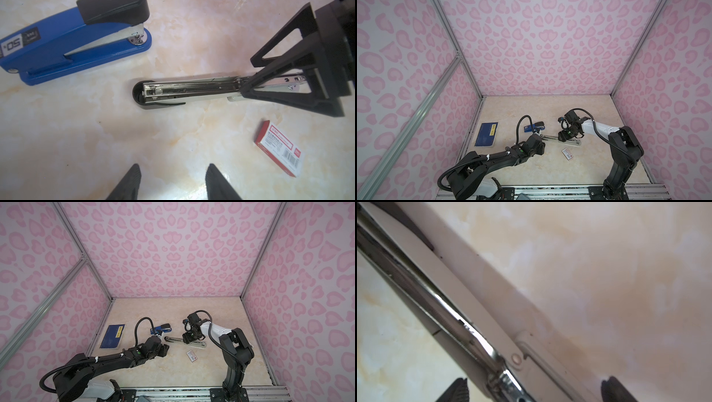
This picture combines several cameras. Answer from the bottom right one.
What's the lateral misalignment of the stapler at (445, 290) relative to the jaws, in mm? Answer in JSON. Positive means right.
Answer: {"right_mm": -45}
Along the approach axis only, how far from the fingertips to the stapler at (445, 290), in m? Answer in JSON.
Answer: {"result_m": 0.027}
